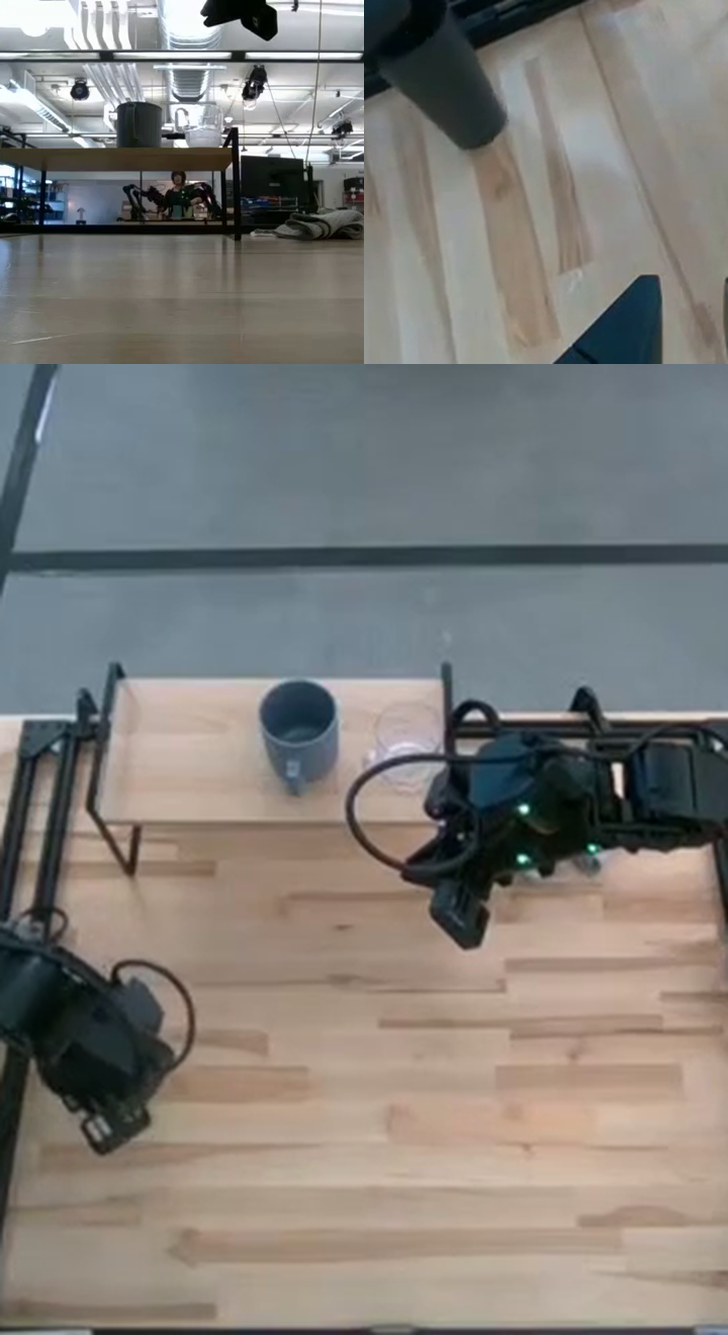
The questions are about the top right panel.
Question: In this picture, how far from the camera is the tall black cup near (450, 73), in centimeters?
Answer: 46.2 cm

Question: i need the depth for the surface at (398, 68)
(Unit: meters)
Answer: 0.435 m

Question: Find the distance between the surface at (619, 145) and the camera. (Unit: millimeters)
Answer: 481 mm

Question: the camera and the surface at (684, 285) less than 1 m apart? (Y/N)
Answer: Y

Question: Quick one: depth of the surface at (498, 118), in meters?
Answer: 0.531 m

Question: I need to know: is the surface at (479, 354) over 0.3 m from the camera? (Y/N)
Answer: Y

